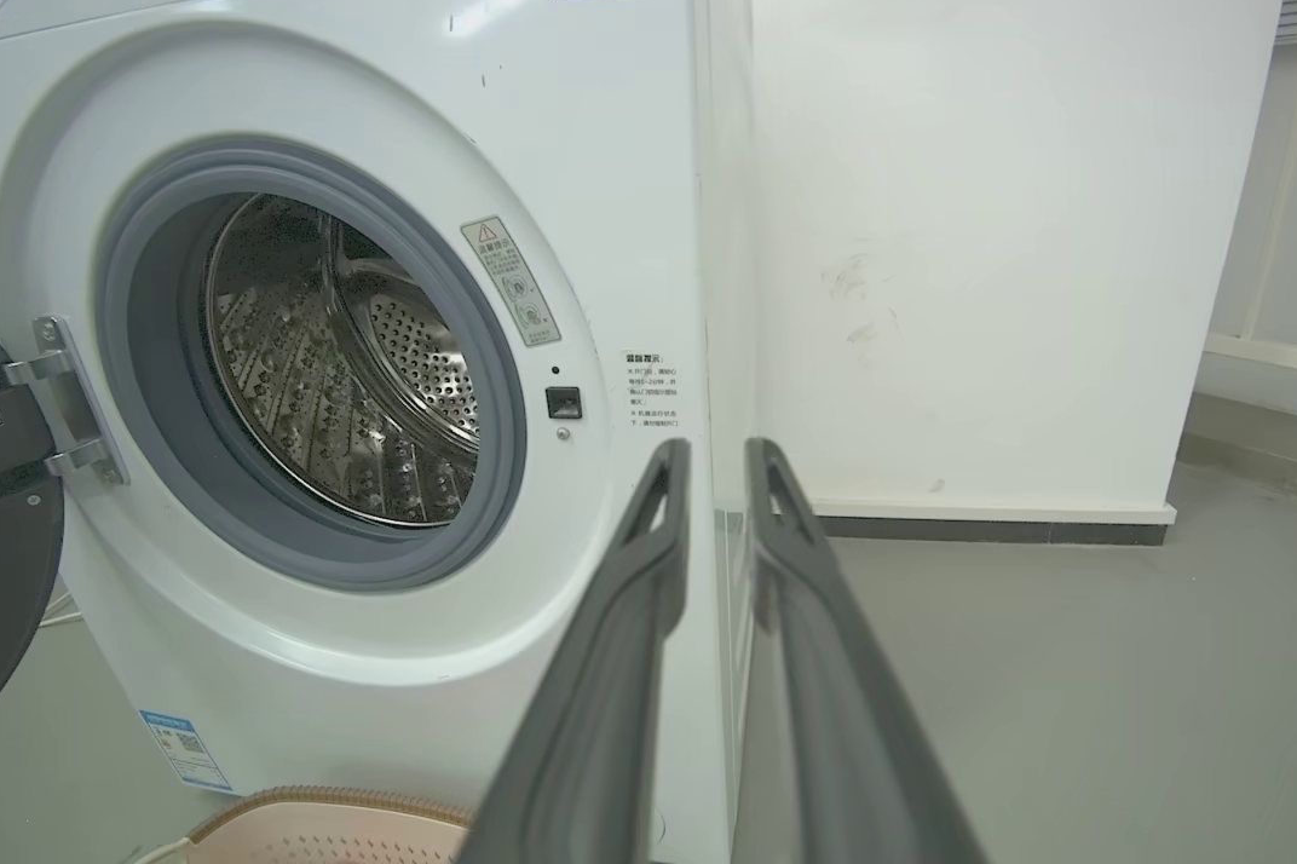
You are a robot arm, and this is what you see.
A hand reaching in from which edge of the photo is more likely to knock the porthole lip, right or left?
Left.
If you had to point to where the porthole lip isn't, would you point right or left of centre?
Right.
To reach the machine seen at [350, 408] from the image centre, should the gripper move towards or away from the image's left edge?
Towards.
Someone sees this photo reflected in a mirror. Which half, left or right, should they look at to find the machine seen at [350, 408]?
Right.
